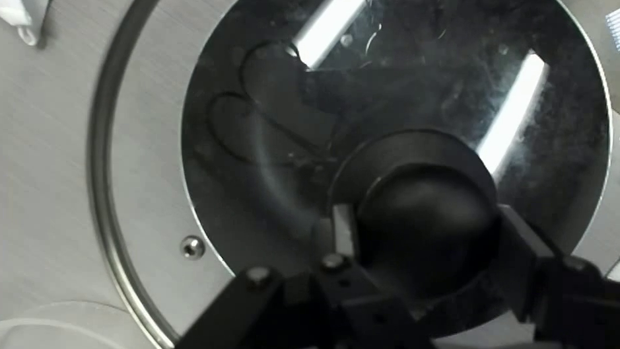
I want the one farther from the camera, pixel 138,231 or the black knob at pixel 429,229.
pixel 138,231
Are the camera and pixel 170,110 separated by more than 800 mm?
nope
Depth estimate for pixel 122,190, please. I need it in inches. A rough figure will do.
17
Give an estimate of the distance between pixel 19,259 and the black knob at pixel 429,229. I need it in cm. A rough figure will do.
45
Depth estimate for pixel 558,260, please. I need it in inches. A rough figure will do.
5
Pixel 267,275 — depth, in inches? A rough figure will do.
5
